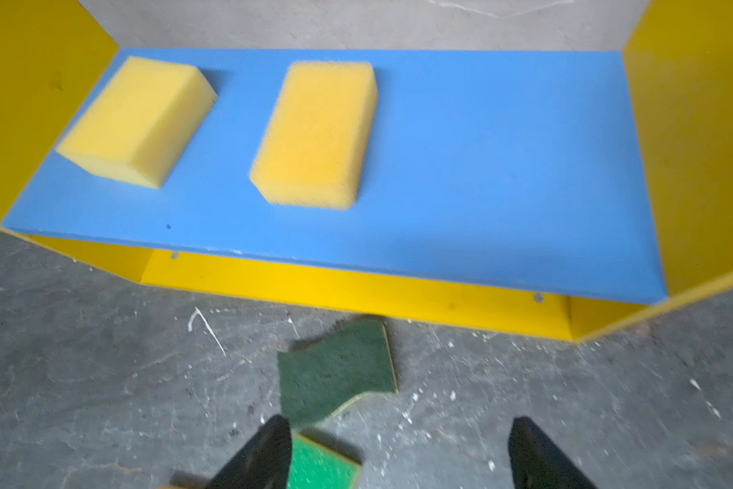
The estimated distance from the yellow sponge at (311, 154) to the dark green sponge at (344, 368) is 0.19 m.
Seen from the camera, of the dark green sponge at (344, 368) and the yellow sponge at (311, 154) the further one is the dark green sponge.
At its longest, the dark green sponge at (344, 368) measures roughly 0.11 m.
